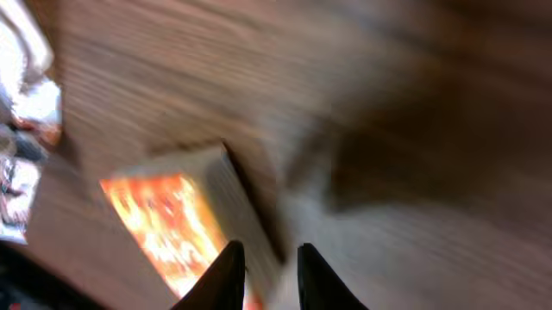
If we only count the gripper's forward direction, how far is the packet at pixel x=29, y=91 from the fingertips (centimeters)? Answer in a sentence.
Along the tool axis, the packet at pixel x=29, y=91 sits beyond the tool tip by 5.4 cm.
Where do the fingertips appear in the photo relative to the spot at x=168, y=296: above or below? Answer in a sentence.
The fingertips appear above the spot at x=168, y=296 in the photo.
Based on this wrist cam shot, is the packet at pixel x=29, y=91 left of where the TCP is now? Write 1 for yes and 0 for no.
1
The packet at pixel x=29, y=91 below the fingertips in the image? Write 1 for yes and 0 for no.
0.
